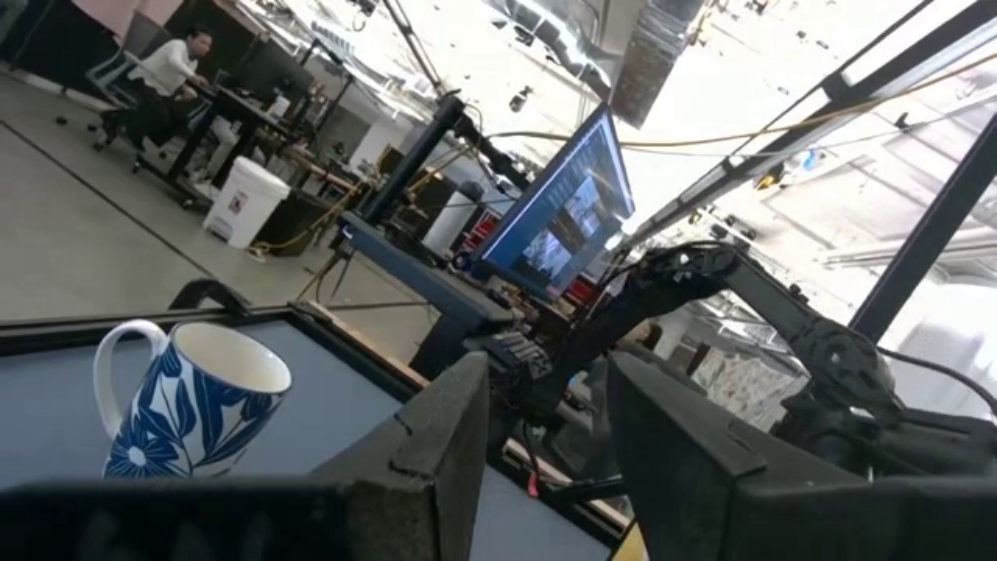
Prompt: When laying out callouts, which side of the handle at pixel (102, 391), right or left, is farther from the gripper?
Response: left

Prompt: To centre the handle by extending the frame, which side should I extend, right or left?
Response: left

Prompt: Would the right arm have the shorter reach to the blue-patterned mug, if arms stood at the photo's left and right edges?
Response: no

